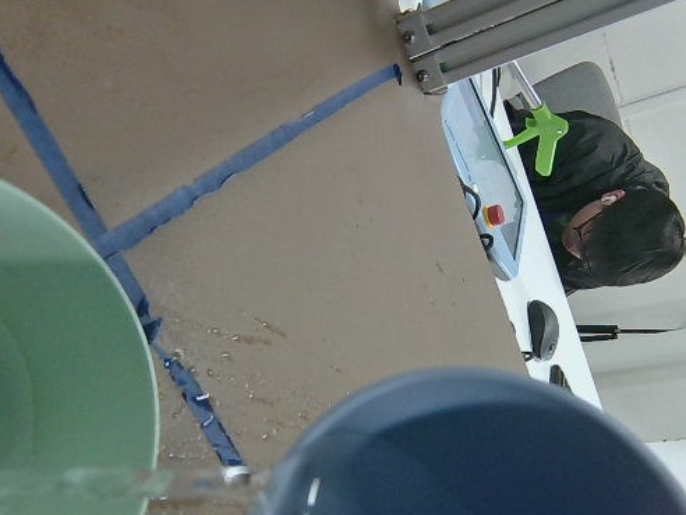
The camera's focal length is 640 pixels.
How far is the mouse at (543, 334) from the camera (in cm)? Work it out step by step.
Actual size ≈ 9.9 cm
Edge pixels: (541, 301), (546, 359)
Apparent size = √((546 - 541)² + (359 - 301)²) = 58 px
Distance = focal length · actual size / apparent size = 640 · 9.9 / 58 = 109.2 cm
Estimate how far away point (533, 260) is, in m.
1.202
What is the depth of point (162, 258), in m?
0.265
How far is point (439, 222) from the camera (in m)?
0.544
